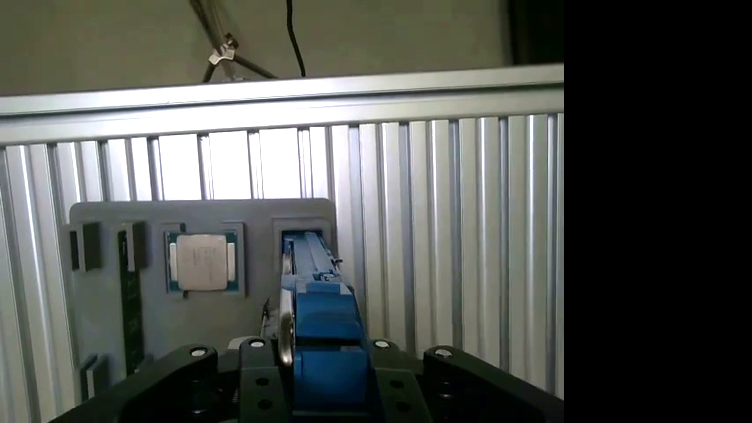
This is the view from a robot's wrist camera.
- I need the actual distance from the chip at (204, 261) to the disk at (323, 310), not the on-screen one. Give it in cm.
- 16.0 centimetres
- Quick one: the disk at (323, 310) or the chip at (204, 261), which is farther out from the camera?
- the chip
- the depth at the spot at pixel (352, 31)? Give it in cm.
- 100.8 centimetres
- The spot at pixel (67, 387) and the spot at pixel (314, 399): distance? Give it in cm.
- 27.1 centimetres
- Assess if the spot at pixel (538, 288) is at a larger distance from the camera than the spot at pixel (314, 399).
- yes
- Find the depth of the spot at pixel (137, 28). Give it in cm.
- 99.6 centimetres
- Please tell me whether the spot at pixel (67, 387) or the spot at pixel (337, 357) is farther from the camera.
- the spot at pixel (67, 387)
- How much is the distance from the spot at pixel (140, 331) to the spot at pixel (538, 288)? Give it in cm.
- 32.6 centimetres
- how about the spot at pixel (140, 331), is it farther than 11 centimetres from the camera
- yes
